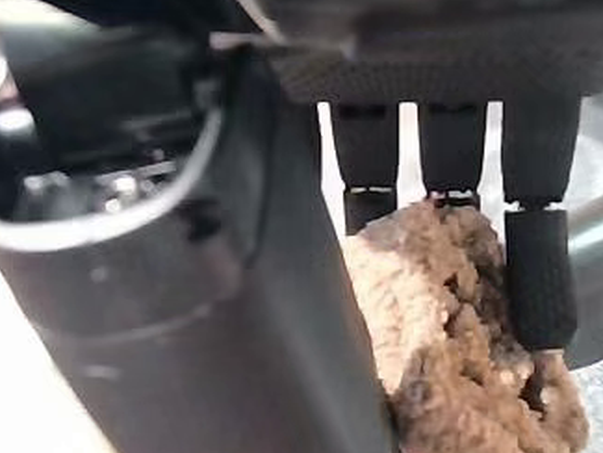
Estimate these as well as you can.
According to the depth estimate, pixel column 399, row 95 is 79 mm from the camera.
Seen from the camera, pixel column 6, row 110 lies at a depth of 64 mm.
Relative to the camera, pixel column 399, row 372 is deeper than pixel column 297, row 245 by 31 mm.
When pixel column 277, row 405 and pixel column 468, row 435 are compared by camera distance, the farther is pixel column 468, row 435.
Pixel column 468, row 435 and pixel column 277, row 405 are 44 mm apart.
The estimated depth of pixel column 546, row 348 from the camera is 110 mm.
